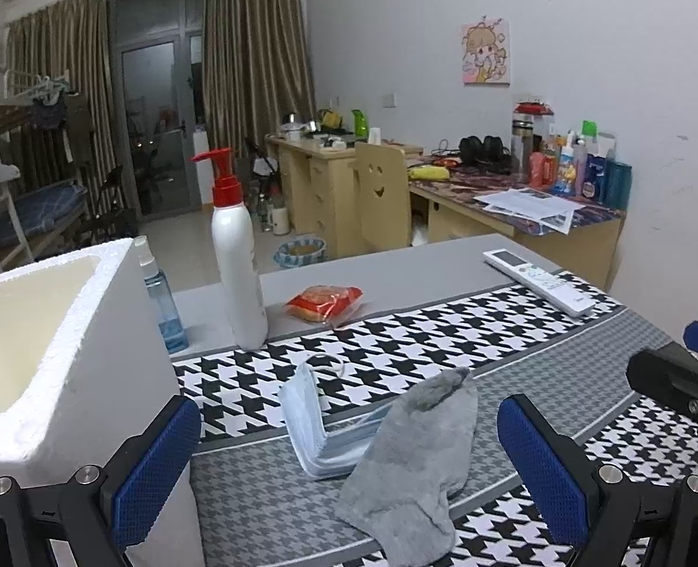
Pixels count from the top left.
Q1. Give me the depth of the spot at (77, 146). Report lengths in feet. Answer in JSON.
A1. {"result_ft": 7.8}

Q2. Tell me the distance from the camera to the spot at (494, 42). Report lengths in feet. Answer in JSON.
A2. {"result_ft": 3.7}

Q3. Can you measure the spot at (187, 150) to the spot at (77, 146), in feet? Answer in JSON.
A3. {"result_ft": 3.8}

